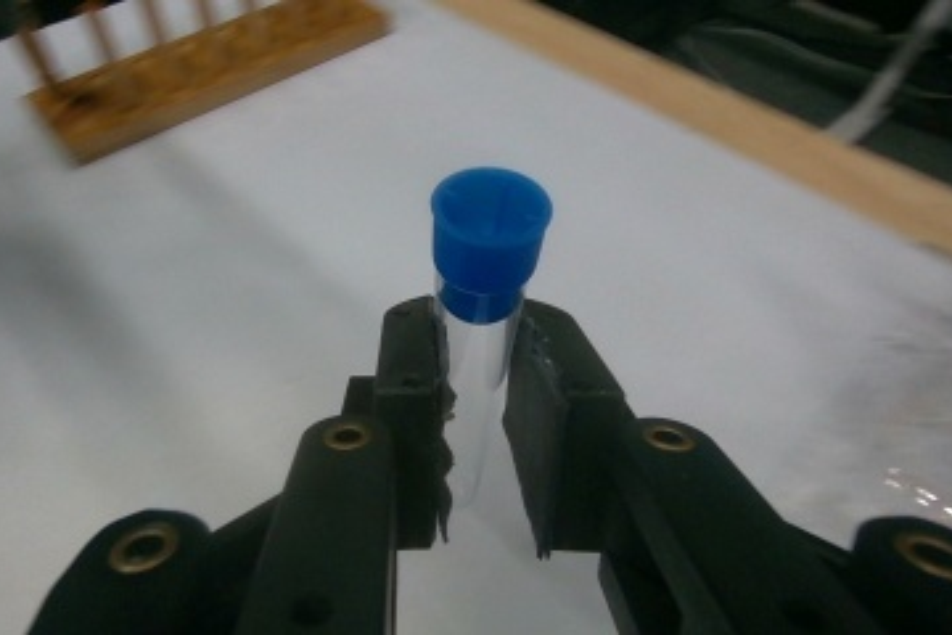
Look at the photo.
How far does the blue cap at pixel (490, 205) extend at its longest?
Approx. 1.9 cm
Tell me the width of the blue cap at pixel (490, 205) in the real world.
Approx. 1.2 cm
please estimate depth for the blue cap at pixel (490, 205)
Approx. 6.7 cm
